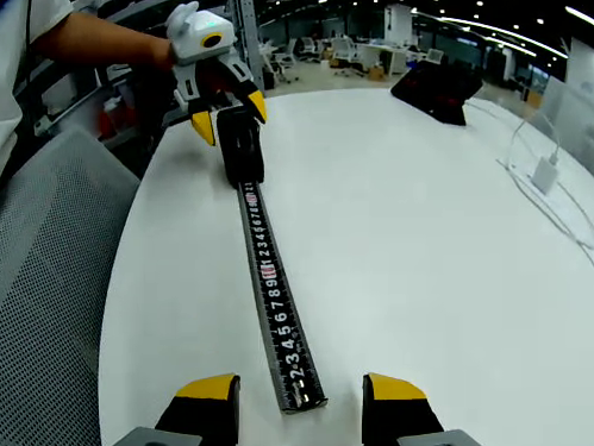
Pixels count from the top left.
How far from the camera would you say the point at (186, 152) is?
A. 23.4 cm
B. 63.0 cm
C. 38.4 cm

C.

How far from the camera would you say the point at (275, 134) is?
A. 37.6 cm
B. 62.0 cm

A.

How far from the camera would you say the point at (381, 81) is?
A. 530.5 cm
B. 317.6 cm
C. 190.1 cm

B.

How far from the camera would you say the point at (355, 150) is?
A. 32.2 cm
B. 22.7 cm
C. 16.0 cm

A.

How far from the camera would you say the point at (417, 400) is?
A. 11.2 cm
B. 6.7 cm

B.

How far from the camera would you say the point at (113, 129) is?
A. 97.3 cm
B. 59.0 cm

A.

